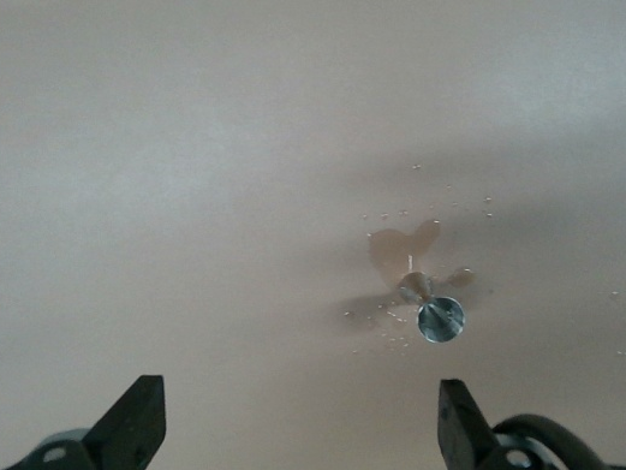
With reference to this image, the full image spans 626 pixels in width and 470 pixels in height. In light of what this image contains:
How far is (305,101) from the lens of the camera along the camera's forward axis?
21.25 inches

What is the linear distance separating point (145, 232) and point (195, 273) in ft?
0.249

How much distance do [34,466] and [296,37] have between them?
1.665 ft

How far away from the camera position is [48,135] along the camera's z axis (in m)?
0.548

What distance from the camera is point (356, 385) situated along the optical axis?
1.946ft

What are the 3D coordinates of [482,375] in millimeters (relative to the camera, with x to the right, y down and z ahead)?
(218, 180, 591)

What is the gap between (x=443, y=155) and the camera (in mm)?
548

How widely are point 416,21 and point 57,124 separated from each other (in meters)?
0.432

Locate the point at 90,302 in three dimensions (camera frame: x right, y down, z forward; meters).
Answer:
(-0.271, 0.082, 0.579)

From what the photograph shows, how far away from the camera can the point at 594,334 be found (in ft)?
1.908

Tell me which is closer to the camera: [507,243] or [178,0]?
[178,0]

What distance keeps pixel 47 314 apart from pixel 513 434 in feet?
1.963

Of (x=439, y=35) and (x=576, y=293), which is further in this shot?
(x=576, y=293)

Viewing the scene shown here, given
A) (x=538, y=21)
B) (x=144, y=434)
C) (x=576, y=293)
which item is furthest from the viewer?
(x=576, y=293)

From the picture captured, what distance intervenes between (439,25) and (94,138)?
0.421 m

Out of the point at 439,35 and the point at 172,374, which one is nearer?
the point at 439,35

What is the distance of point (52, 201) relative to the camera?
560 millimetres

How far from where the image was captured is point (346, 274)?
571 millimetres

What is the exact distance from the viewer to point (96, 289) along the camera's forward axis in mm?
576

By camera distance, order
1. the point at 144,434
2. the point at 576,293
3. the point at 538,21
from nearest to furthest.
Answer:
the point at 144,434 < the point at 538,21 < the point at 576,293

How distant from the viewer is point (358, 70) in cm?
53.4

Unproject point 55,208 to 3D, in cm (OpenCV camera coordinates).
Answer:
(-30.5, -3.2, 56.2)

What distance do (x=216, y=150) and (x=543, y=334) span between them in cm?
46.6
